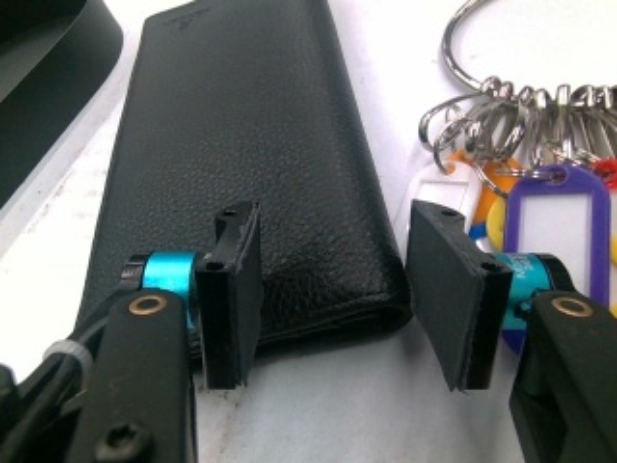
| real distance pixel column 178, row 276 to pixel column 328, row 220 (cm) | 3.8 |
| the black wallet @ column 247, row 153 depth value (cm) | 13.0 |
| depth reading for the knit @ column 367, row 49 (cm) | No knit visible. |
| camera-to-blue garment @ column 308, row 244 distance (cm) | Not in the image. |
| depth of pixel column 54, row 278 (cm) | 15.2 |
